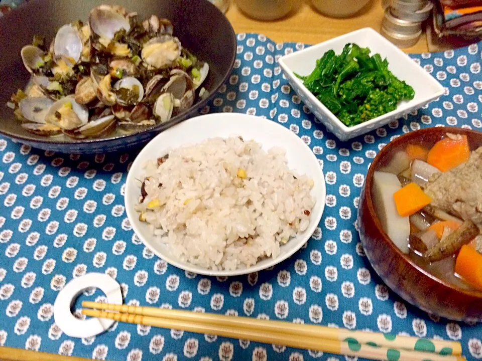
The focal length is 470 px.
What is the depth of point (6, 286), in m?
0.283
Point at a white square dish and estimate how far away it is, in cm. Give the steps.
Pixel: (394, 65)
Edges: (283, 71), (443, 87)
Span in pixels = √((443 - 283)² + (87 - 71)²) = 161 px
Physical span ≈ 11.8 cm
Depth = focal length × physical span / span in pixels = 470 × 11.8 / 161 = 34.4 cm
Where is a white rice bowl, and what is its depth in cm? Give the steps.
Pixel: (225, 195)
Edges: (125, 199), (324, 189)
Span in pixels = √((324 - 125)² + (199 - 189)²) = 199 px
Physical span ≈ 11.9 cm
Depth = focal length × physical span / span in pixels = 470 × 11.9 / 199 = 28.1 cm
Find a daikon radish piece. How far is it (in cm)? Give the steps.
Pixel: (390, 209)
Edges: (379, 171), (404, 252)
Span in pixels = √((404 - 379)² + (252 - 171)²) = 85 px
Physical span ≈ 4.7 cm
Depth = focal length × physical span / span in pixels = 470 × 4.7 / 85 = 26.0 cm
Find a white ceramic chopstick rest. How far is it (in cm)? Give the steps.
Pixel: (71, 298)
Edges: (62, 331), (109, 276)
Span in pixels = √((109 - 62)² + (331 - 276)²) = 72 px
Physical span ≈ 4.2 cm
Depth = focal length × physical span / span in pixels = 470 × 4.2 / 72 = 27.4 cm
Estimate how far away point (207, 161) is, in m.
0.300
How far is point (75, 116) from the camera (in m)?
0.318
